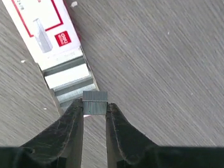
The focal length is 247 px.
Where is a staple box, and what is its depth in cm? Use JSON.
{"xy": [36, 13], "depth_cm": 17.3}
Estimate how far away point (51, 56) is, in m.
0.189
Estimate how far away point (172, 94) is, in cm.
23.6
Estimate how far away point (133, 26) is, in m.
0.200
